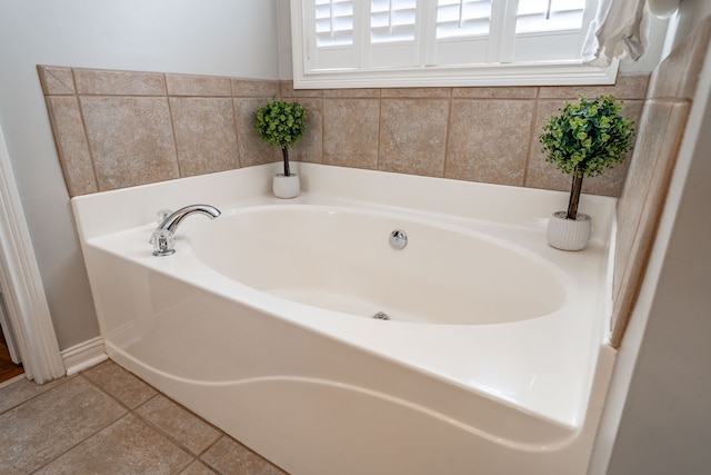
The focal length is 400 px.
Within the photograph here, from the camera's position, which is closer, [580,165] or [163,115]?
[580,165]

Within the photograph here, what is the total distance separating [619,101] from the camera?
1.32 m

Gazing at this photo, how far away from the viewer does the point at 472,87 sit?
1.55m

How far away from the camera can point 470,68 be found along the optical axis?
154 centimetres

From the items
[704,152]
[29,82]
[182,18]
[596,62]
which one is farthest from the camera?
[182,18]

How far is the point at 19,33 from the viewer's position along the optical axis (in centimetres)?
120

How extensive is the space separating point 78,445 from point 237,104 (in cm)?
144

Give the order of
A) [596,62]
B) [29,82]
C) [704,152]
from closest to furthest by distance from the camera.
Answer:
1. [704,152]
2. [596,62]
3. [29,82]

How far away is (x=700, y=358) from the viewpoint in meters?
0.38

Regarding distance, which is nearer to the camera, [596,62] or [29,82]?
[596,62]

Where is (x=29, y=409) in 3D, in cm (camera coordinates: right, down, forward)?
(-108, 57, 134)

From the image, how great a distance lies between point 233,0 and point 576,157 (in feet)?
5.05

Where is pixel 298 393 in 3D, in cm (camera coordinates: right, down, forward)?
(-14, 37, 97)

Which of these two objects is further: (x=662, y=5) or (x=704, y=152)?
(x=662, y=5)

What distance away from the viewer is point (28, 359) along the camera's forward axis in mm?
1442

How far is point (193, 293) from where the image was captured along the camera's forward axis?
3.76 ft

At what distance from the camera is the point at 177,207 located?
5.65 feet

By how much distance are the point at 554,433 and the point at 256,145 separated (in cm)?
177

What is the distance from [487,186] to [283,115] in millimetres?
962

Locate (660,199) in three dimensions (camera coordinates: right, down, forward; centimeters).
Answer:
(31, -4, 41)

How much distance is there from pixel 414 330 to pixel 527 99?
3.39 ft

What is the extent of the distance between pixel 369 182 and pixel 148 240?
0.97 m

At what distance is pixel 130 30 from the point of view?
56.9 inches
